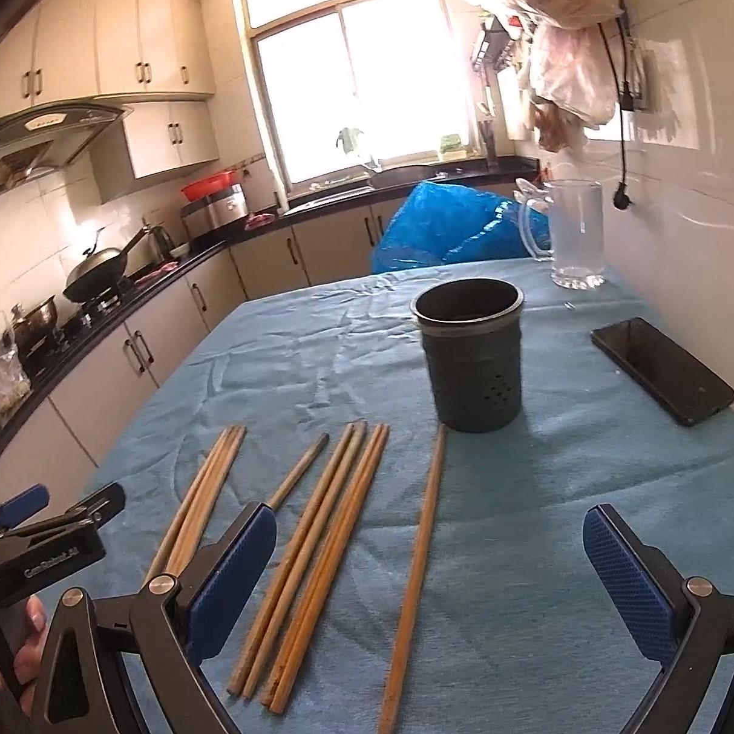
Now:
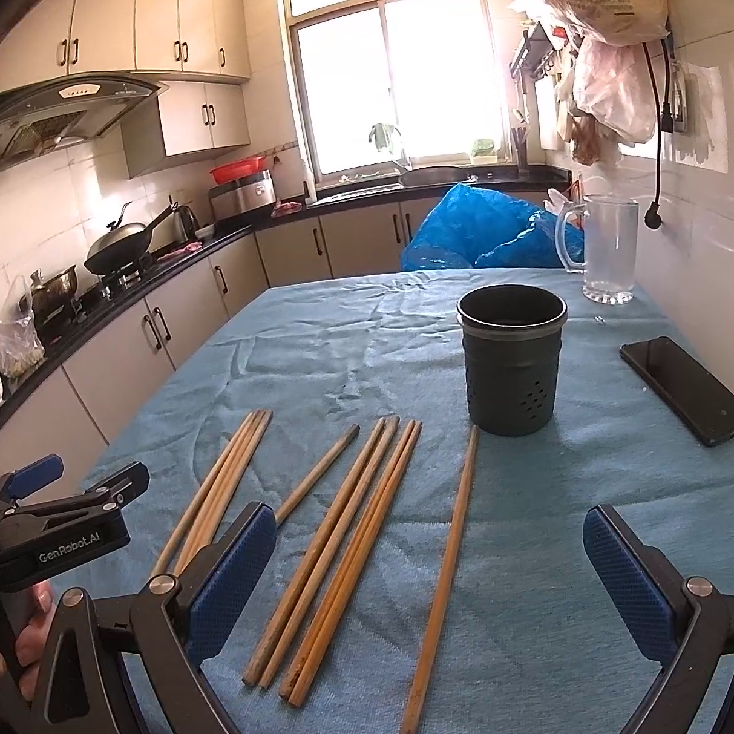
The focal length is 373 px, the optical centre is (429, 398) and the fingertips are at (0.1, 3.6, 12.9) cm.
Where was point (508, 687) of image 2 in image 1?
[484, 688]
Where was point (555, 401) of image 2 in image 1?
[523, 392]
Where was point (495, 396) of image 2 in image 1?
[457, 392]
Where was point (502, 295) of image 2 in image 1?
[456, 291]
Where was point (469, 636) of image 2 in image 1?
[443, 637]
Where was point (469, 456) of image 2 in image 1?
[436, 455]
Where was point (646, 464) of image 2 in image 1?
[622, 449]
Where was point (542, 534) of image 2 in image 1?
[514, 529]
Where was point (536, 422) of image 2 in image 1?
[504, 416]
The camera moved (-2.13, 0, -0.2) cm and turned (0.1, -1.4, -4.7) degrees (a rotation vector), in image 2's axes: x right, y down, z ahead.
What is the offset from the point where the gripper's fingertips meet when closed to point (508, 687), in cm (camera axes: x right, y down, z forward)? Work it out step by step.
In image 1: (484, 688)
Lens distortion: too large to triangulate
Estimated depth ≈ 14.4 cm
Right of the camera ≈ 4.0 cm
Down from the camera ≈ 14.7 cm
From the fingertips = (right, down, depth) − fingertips = (4.0, 14.7, 14.4) − (0.1, 3.6, 12.9) = (3.9, 11.1, 1.5) cm
Is that point where the fingertips would close? no
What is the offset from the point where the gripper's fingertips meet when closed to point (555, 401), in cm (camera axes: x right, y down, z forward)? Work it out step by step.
In image 1: (523, 392)
Lens distortion: too large to triangulate
Estimated depth ≈ 32.3 cm
Right of the camera ≈ 11.4 cm
Down from the camera ≈ 0.3 cm
From the fingertips = (right, down, depth) − fingertips = (11.4, 0.3, 32.3) − (0.1, 3.6, 12.9) = (11.3, -3.3, 19.4) cm
Is that point where the fingertips would close? no
